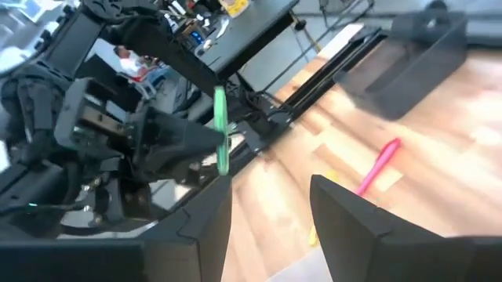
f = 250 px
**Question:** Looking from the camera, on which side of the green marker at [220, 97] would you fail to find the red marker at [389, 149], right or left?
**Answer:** Left

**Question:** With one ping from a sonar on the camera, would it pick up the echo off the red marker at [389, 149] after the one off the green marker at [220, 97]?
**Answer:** Yes

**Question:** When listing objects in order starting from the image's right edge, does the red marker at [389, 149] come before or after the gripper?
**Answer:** Before

